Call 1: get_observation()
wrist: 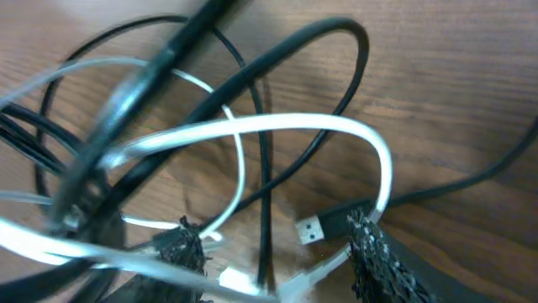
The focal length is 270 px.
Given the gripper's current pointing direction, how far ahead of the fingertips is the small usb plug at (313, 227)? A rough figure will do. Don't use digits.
Forty-six millimetres

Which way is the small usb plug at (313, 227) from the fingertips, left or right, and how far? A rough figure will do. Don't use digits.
Twenty-five millimetres to the right

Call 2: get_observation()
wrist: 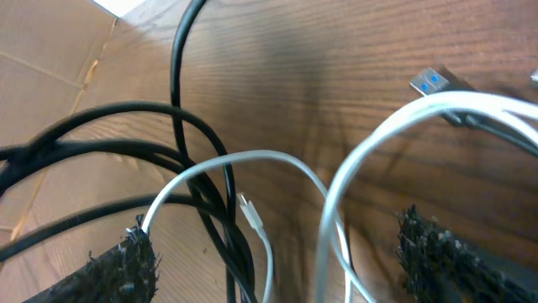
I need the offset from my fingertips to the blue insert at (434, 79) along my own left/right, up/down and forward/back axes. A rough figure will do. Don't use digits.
Eighty-four millimetres to the right; forty-seven millimetres up; sixty-seven millimetres forward

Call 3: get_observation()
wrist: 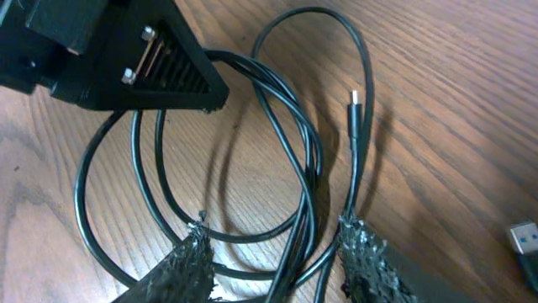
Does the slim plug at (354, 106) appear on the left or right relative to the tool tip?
Right

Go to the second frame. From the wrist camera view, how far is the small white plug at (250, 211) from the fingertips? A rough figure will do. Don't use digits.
Ninety-three millimetres

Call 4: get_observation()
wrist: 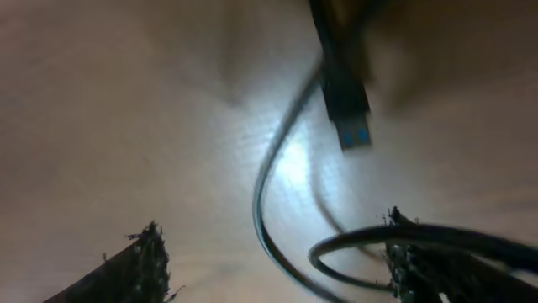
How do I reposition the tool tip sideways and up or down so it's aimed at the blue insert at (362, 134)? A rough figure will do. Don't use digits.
Forty-four millimetres to the right; twenty-five millimetres up

